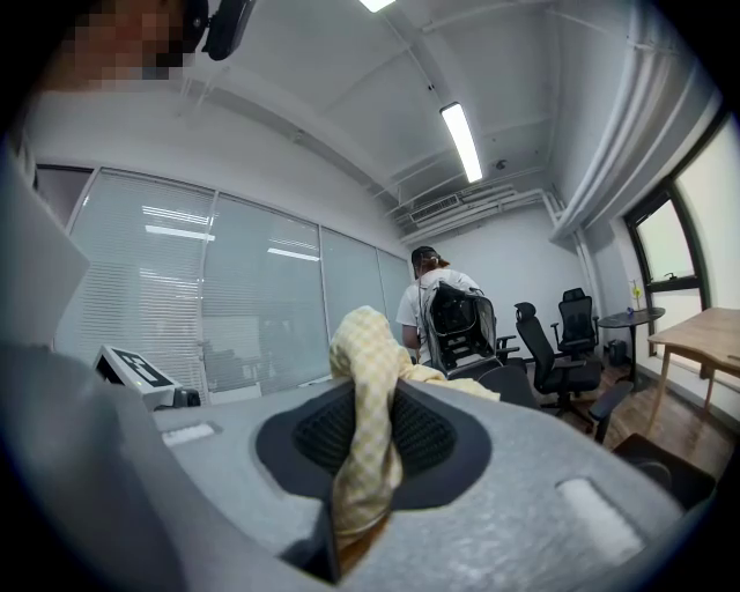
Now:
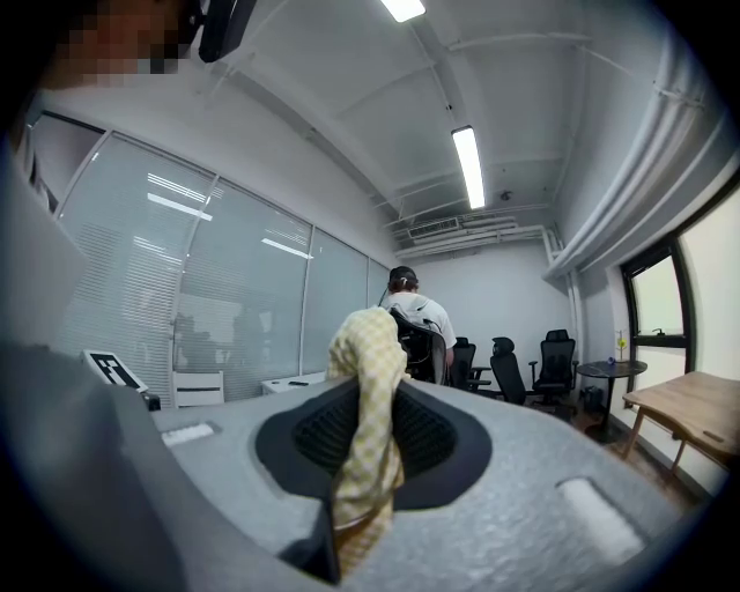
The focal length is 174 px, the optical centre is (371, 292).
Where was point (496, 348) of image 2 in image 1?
[519, 314]
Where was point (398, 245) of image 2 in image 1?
[402, 231]
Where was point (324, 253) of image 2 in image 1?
[334, 252]
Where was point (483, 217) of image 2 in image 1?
[482, 190]
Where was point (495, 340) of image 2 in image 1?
[517, 306]
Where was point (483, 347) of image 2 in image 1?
[505, 316]
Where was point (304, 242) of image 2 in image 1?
[311, 244]
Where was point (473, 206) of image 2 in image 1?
[471, 180]
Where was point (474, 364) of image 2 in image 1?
[497, 336]
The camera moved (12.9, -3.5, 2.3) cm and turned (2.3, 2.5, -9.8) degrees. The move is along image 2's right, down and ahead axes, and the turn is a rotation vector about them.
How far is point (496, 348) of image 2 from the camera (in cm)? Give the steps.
In image 1: (519, 314)
Lens distortion: too large to triangulate
Depth: about 142.0 cm
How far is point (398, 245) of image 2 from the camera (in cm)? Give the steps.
In image 1: (402, 231)
Lens distortion: small
With the camera's turn undone = (402, 231) rotated by (-2.3, -2.5, 9.8) degrees = (403, 245)
Parallax in x = 403 - 398 = 5 px, too small to triangulate
Depth: about 411.3 cm
